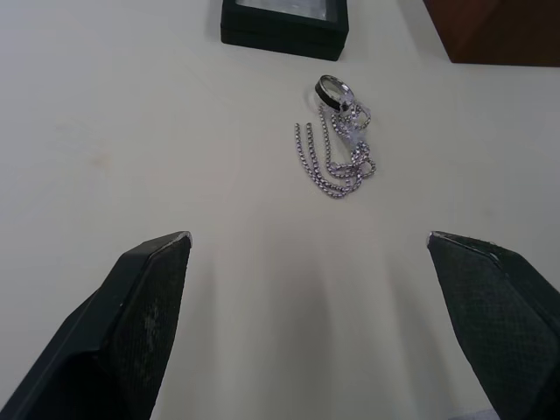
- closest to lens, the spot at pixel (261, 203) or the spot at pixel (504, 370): the spot at pixel (504, 370)
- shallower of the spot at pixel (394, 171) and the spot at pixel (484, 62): the spot at pixel (394, 171)
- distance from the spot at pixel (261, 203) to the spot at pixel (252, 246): 21 millimeters
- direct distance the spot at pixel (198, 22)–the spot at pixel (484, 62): 186 millimeters
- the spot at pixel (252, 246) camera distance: 148 millimeters
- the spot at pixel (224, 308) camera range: 135 millimeters
